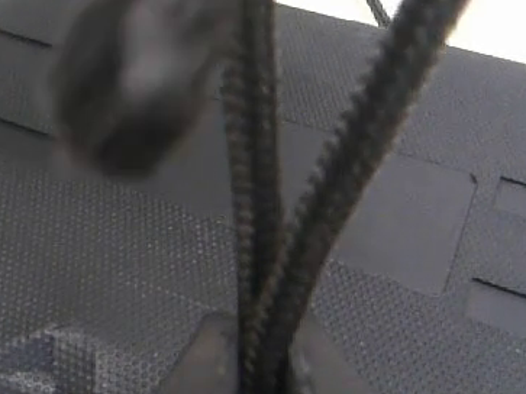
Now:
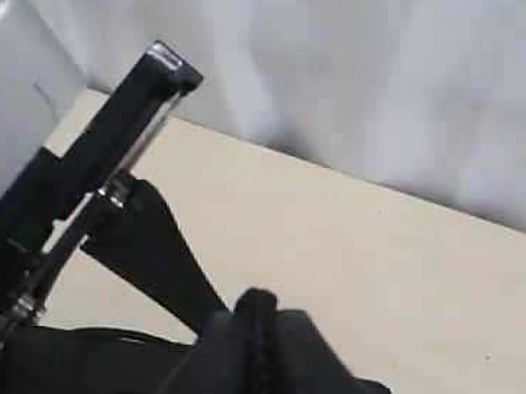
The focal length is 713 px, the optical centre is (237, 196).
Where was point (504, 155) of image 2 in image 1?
out of view
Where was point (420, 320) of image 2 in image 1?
out of view
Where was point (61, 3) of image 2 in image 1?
out of view
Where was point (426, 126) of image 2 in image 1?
out of view
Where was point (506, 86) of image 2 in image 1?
out of view
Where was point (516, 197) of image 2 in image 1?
out of view
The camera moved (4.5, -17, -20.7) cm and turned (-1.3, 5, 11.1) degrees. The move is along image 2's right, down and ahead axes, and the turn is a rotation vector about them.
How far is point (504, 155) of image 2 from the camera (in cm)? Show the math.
Same point in image 1: out of view, so can't triangulate
Estimated depth ~ 55.1 cm
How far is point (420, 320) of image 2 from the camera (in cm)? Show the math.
Same point in image 1: out of view, so can't triangulate
Estimated depth ~ 53.4 cm
